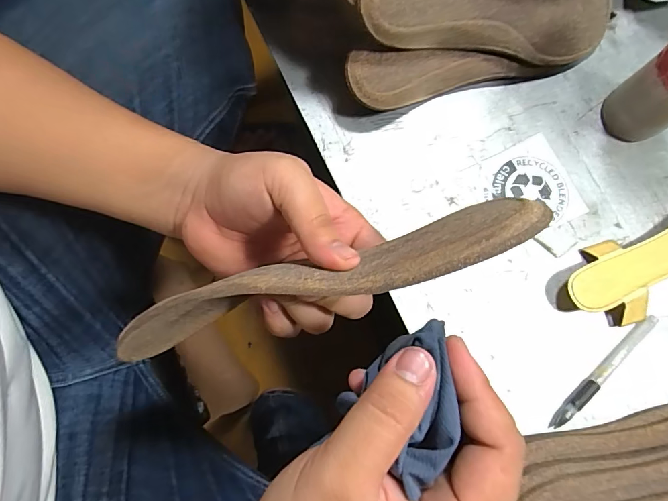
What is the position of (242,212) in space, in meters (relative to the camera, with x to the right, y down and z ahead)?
(-0.054, -0.023, 0.248)

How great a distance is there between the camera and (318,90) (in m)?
0.409

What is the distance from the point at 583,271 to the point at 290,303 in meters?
0.263

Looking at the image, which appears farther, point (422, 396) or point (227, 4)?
point (227, 4)

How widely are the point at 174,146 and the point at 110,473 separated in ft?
0.862

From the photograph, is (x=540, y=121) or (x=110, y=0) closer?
(x=110, y=0)

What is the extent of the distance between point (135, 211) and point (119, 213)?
0.053 ft

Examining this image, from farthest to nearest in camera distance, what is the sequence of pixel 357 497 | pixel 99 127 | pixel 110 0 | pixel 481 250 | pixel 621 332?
pixel 621 332, pixel 110 0, pixel 99 127, pixel 481 250, pixel 357 497

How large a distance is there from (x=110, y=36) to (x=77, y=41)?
0.081ft

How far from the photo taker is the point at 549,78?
0.412 m

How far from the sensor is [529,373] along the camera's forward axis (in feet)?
1.190

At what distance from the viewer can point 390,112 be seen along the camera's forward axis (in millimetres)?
400

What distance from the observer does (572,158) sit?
0.396 m

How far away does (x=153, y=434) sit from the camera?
0.372 m

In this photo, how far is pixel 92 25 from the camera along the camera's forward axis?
324mm

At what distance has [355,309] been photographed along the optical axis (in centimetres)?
25.6

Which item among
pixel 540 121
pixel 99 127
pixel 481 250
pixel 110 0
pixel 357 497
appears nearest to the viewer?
pixel 357 497

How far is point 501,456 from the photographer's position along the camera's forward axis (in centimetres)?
17.5

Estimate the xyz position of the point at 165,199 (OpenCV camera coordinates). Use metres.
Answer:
(-0.112, -0.034, 0.279)

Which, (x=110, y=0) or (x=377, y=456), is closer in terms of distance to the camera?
(x=377, y=456)

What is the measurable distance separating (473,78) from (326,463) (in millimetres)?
367

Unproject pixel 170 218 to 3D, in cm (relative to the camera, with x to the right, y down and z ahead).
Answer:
(-11.0, -2.1, 28.3)
